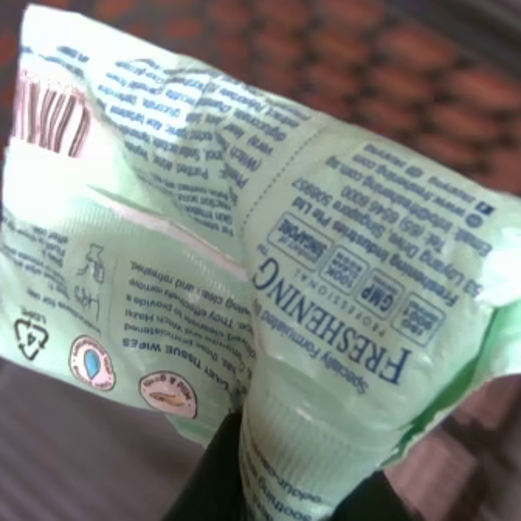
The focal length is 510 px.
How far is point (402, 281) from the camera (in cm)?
6.9
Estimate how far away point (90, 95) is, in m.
0.104
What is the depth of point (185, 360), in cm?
11.1
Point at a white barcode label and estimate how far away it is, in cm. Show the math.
Location: (53, 117)
Edges: (41, 146), (59, 85)
Size in pixels = sqrt((59 - 41)^2 + (146 - 85)^2) = 64 px
Actual size ≈ 1.4 cm
Distance = focal length * actual size / size in pixels = 510 * 1.4 / 64 = 11.2 cm
